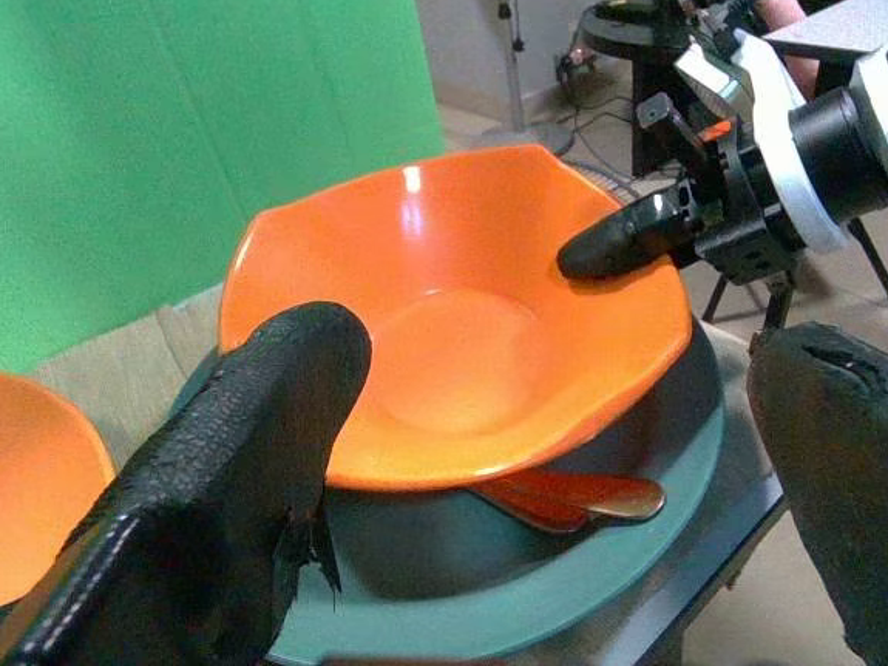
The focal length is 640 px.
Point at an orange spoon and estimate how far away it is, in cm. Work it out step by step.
Location: (562, 496)
Endpoints: (480, 495), (660, 510)
Size in the image = √((660 − 480)² + (510 − 495)²) = 181 px
Real size ≈ 6.6 cm
Depth = focal length × real size ÷ size in the image = 640 × 6.6 ÷ 181 = 23.3 cm
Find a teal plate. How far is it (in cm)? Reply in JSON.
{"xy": [462, 604], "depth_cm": 21.4}
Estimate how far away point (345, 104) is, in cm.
43.4
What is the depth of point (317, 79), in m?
0.41
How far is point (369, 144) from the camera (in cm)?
45.8
